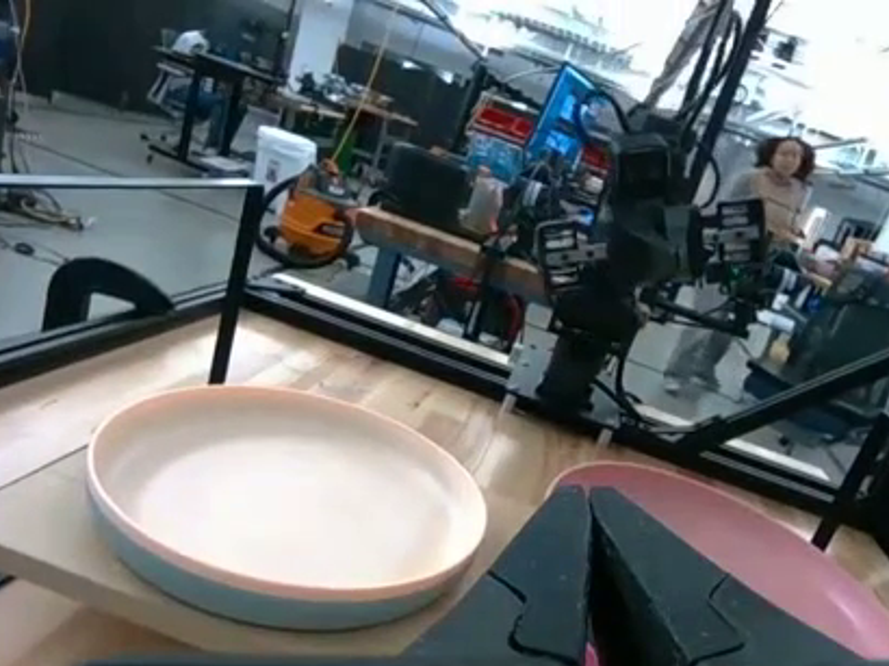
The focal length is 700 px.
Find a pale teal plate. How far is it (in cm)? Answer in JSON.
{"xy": [298, 608], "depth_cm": 26.9}
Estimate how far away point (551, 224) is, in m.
0.58
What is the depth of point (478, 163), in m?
2.05
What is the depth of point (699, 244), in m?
0.57
